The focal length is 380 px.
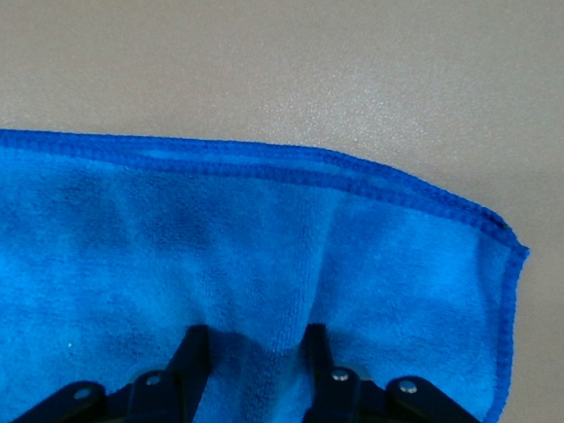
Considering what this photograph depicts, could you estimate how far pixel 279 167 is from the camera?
0.14 m

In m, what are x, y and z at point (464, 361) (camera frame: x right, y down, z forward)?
(0.073, 0.060, 0.151)

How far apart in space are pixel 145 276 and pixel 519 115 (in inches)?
6.18

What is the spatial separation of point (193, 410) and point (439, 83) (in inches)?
5.90

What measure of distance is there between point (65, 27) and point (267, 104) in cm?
8.0

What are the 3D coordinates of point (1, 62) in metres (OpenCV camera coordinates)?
(-0.105, -0.056, 0.139)

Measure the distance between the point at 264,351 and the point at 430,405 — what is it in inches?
2.64

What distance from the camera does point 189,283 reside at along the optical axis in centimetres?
14.7

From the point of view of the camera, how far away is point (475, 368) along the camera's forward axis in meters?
0.15

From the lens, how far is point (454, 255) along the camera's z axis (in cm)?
14.8

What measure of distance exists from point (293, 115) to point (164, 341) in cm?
10.2

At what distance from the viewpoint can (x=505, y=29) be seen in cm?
13.7

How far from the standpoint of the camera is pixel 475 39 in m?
0.14

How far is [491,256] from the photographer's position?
0.15 meters

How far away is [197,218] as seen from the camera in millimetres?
145

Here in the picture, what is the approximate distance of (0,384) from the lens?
5.99 inches

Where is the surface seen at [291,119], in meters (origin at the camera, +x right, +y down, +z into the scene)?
(0.003, -0.035, 0.142)

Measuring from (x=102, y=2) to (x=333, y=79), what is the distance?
0.09m
